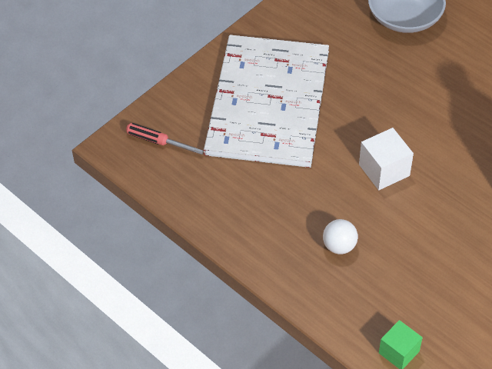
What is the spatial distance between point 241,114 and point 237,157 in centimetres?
5.9

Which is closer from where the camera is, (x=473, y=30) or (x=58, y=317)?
(x=58, y=317)

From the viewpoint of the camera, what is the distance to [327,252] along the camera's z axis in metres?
1.383

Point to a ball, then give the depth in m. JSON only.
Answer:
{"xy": [340, 236], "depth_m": 1.352}

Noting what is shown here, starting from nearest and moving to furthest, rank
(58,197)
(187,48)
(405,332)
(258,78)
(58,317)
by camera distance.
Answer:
1. (58,317)
2. (405,332)
3. (258,78)
4. (58,197)
5. (187,48)

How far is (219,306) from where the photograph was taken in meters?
2.297

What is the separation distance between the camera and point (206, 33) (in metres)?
2.719

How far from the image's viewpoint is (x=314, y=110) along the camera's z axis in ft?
4.900

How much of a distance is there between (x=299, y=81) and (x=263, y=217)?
0.207 metres

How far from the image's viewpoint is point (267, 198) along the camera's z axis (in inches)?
56.26

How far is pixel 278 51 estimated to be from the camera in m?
1.553

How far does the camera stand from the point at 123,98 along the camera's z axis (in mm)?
2607

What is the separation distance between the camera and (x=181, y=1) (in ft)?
9.122

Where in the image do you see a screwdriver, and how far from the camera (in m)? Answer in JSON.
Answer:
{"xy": [156, 137], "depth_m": 1.469}

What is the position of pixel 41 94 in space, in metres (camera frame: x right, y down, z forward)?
(-0.447, -0.197, 2.618)

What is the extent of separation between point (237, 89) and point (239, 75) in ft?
0.076

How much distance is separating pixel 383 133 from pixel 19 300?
69.5cm

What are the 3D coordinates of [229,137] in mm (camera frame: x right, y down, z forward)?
(-20, -57, 1469)

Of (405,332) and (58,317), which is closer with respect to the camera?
(58,317)
